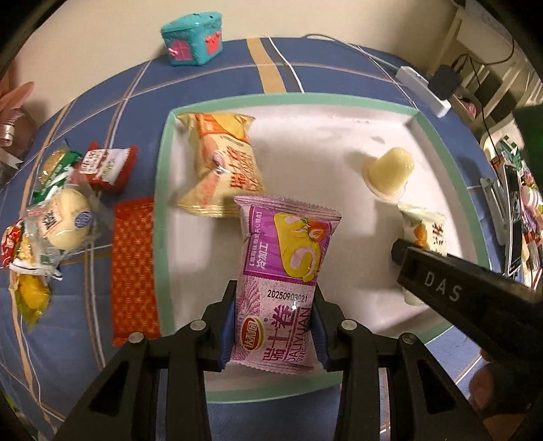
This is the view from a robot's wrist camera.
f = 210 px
Operator: point (148, 325) further than 50 millimeters from cam
Robot: yes
Operator: Need depth of point (157, 230) from the camera. In millimetres, please. Number only.
Robot: 123
Operator: Estimate the real-world distance between point (403, 281) and point (195, 287). In millimetres, please. Number only.
Robot: 129
Operator: distance camera point (251, 316)
In millimetres, please. Number only.
Robot: 91
Operator: Determine whether point (191, 291) is positioned farther from the camera than point (403, 281).
Robot: yes
